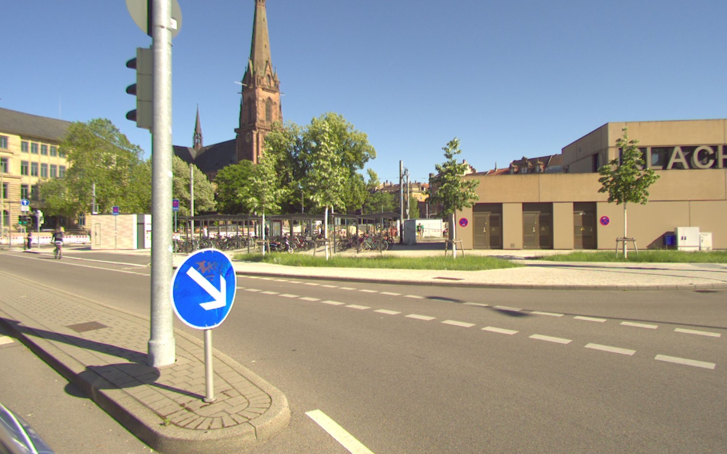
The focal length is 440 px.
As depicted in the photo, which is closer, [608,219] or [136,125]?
[136,125]

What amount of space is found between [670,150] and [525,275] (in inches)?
802

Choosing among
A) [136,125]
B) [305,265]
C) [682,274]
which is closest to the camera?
[136,125]

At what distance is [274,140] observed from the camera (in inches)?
2944

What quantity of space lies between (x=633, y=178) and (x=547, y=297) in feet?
42.9

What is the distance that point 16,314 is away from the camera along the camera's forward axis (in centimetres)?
723

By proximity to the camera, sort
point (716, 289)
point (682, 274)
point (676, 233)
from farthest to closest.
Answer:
1. point (676, 233)
2. point (682, 274)
3. point (716, 289)

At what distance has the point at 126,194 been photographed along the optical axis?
77.1 m

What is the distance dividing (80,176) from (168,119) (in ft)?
270

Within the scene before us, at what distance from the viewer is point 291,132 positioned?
76.9 metres

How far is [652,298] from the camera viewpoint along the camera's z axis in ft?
30.0

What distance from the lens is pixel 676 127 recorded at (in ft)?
83.6

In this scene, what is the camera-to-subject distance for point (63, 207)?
7369 cm

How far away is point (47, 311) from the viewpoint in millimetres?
7440

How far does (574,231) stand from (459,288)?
1886 cm

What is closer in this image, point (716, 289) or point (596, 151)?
point (716, 289)

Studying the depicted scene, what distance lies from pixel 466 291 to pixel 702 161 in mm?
23615

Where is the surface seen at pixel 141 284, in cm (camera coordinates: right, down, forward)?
(-625, 156, 1246)

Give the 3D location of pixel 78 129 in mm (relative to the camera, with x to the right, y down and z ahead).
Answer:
(-48625, -16122, 75040)

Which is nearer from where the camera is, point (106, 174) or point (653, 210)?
point (653, 210)

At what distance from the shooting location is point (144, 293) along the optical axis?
10.5 m

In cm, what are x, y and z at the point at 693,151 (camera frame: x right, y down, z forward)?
(1951, -433, 2545)

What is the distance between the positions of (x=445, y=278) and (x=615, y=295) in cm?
457
